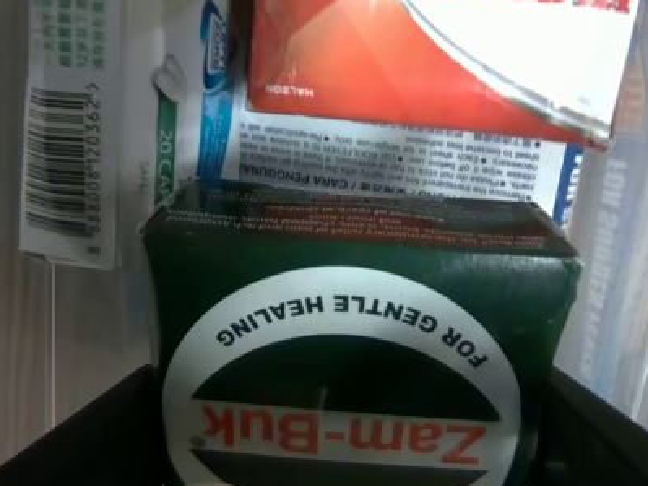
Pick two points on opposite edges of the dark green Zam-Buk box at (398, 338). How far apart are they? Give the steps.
Real size ≈ 5.9 cm
Edge pixels: (159, 338), (557, 338)
Size in pixels = 557 - 159 = 398 px
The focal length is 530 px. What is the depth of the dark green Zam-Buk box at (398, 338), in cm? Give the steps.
Distance from the camera = focal length * real size / size in pixels = 530 * 5.9 / 398 = 7.9 cm
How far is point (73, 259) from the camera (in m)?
0.10
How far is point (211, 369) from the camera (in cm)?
8.0
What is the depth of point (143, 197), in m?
0.10
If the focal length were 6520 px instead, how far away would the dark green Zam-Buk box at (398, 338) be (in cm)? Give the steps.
Distance from the camera = focal length * real size / size in pixels = 6520 * 5.9 / 398 = 96.7 cm
